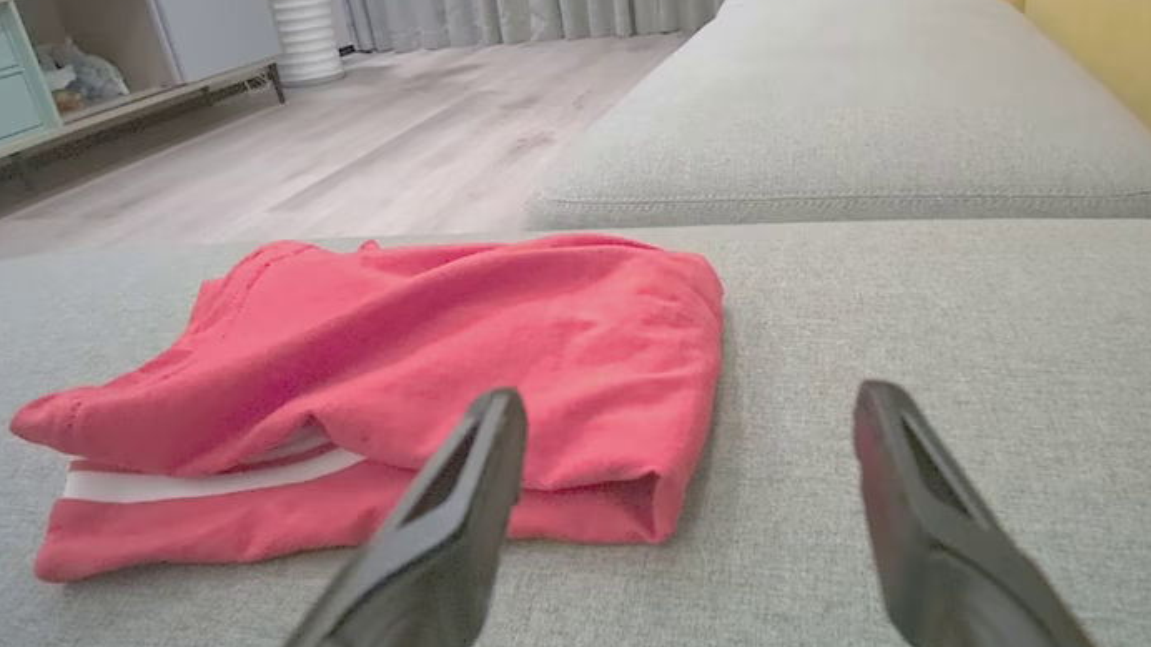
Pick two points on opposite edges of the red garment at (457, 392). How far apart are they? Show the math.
Actual size ~ 21.6 cm
Edge pixels: (12, 423), (717, 375)
Size in the image = sqrt((717 - 12)**2 + (423 - 375)**2) = 707 px
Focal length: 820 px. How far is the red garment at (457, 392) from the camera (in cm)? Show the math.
Depth = focal length * actual size / size in the image = 820 * 21.6 / 707 = 25.1 cm
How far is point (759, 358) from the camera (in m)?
0.315
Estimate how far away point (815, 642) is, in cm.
20.4
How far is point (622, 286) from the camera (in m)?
0.287
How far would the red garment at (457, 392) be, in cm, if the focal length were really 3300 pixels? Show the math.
Depth = focal length * actual size / size in the image = 3300 * 21.6 / 707 = 100.8 cm
